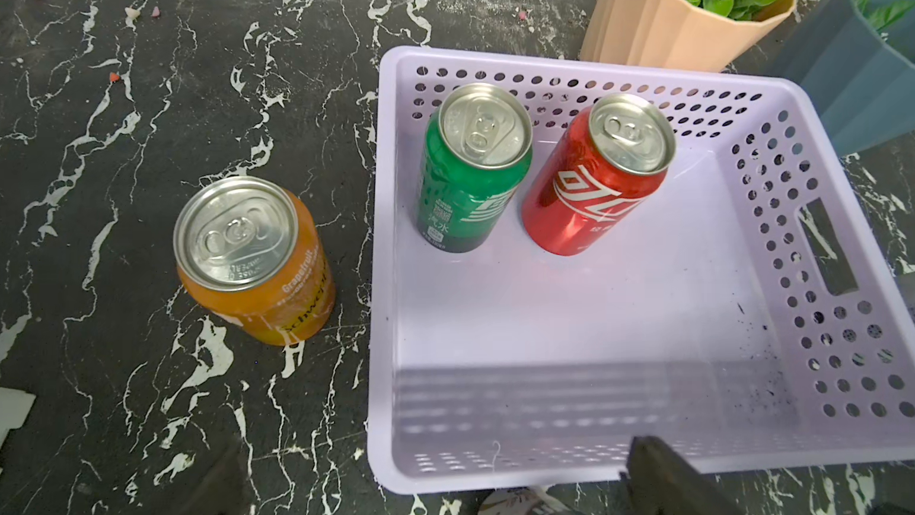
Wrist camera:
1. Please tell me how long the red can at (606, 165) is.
11.7 centimeters.
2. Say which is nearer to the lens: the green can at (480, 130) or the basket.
The green can.
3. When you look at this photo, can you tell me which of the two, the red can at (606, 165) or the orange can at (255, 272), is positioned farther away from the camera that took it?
The red can.
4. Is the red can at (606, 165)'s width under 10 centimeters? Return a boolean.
True
